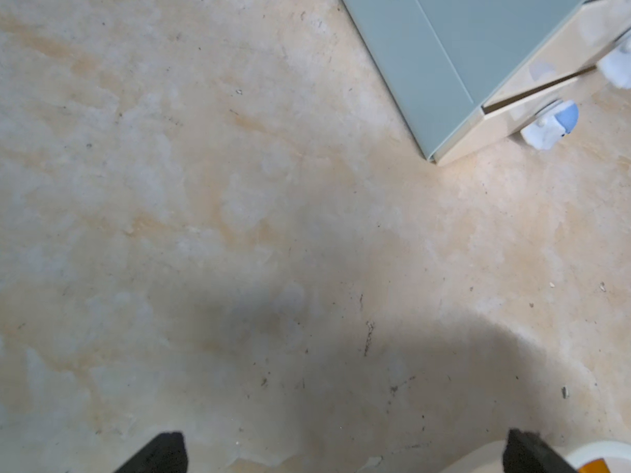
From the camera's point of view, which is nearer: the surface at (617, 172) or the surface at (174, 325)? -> the surface at (174, 325)
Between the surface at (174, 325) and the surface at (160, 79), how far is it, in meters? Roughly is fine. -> 0.12 m
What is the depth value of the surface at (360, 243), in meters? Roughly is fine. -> 0.19 m
